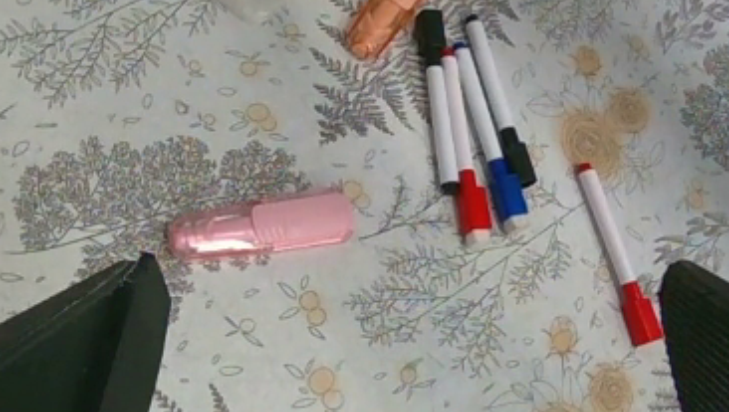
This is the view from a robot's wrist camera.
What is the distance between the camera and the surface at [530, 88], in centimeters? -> 49.1 cm.
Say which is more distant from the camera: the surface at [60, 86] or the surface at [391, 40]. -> I think the surface at [391, 40].
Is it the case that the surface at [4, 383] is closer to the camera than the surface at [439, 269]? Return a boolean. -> True
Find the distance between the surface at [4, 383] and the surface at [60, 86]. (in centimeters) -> Close to 32.2 cm.
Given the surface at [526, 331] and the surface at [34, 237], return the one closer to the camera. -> The surface at [34, 237] is in front.
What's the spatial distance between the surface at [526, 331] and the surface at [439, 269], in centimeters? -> My estimate is 5.6 cm.
